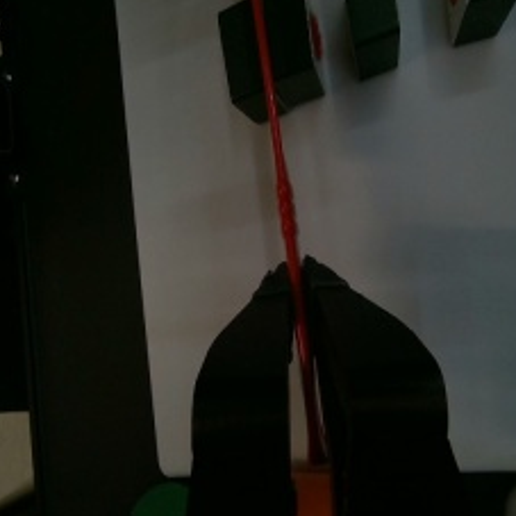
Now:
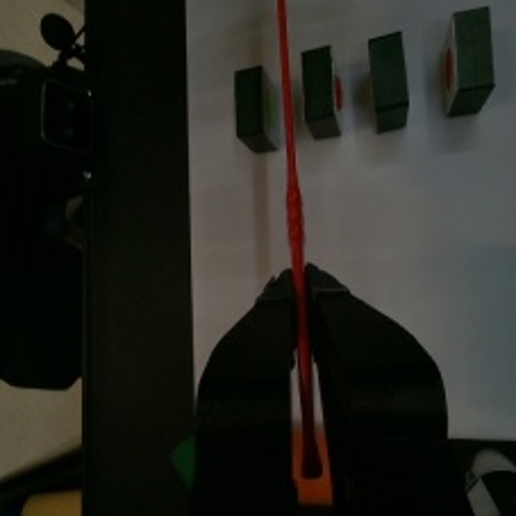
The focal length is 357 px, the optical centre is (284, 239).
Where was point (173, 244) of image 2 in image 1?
[120, 252]
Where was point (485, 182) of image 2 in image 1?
[509, 129]
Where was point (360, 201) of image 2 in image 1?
[343, 173]
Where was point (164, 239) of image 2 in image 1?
[109, 247]
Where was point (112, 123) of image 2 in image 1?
[38, 111]
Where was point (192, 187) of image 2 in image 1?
[136, 179]
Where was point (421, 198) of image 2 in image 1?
[424, 161]
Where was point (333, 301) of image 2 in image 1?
on the gripper
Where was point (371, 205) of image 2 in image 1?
[358, 177]
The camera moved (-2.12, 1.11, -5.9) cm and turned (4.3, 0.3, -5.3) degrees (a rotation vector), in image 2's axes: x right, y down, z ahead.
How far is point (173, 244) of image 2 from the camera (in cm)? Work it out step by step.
Match in image 1: (120, 252)
Lens distortion: small
Corrected for the turn = (120, 252) rotated by (-4.3, -0.3, 5.3) degrees = (115, 264)
Shift in x = 115 - 173 = -58 px
Pixels from centre = 115 - 284 = -169 px
Depth = (focal length × move right - pixels from centre × move ahead) / shift = (357 × (-2.12) - (-169) × (-5.9)) / (-58) = (-756.84 - 997.1) / (-58) = -1753.94 / (-58) = 30.2 cm
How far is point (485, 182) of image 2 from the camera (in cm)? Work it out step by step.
Match in image 1: (509, 129)
Lens distortion: small, but non-square pixels can throw off triangulation
Depth ≈ 23.4 cm
